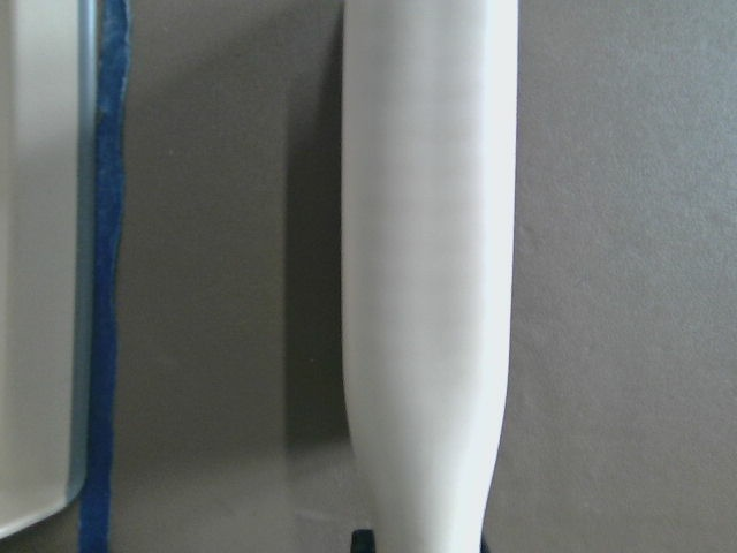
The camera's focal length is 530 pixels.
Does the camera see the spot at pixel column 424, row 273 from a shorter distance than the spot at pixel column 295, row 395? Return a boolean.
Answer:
true
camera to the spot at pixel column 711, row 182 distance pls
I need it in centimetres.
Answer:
18.3 cm
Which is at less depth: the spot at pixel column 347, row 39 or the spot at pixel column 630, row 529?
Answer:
the spot at pixel column 347, row 39
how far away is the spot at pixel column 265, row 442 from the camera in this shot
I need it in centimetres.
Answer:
17.8 cm
